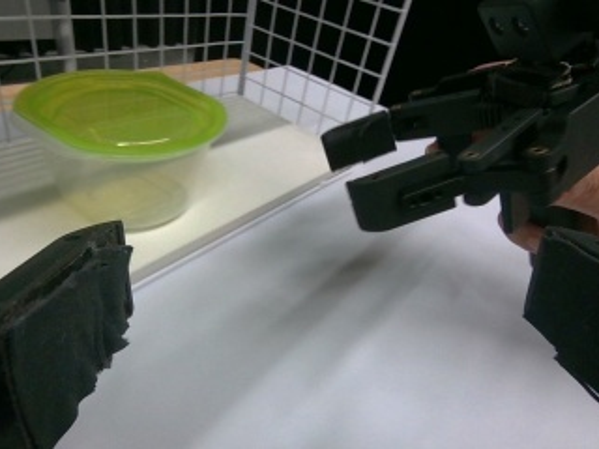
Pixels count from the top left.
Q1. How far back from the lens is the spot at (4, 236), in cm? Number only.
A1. 20.9

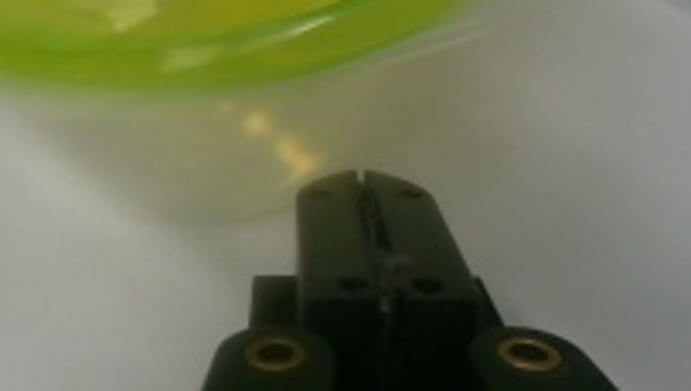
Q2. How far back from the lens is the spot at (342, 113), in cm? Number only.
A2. 13.9

